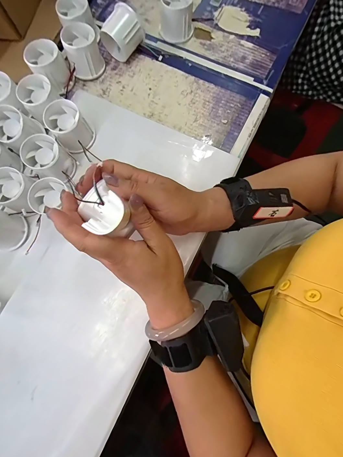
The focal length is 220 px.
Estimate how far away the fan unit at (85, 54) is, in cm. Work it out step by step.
Edge pixels: (73, 22), (93, 79)
Physical size ≈ 9.9 cm
Size in the image = √((93 − 73)² + (79 − 22)²) = 60 px
Distance from the camera = focal length × physical size ÷ size in the image = 220 × 9.9 ÷ 60 = 36.3 cm
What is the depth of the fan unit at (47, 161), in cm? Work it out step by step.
Edge pixels: (26, 139), (66, 179)
Physical size ≈ 8.2 cm
Size in the image = √((66 − 26)² + (179 − 139)²) = 57 px
Distance from the camera = focal length × physical size ÷ size in the image = 220 × 8.2 ÷ 57 = 31.6 cm
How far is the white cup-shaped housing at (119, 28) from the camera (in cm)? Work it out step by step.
Edge pixels: (136, 13), (106, 50)
Physical size ≈ 7.6 cm
Size in the image = √((136 − 106)² + (50 − 13)²) = 48 px
Distance from the camera = focal length × physical size ÷ size in the image = 220 × 7.6 ÷ 48 = 34.8 cm
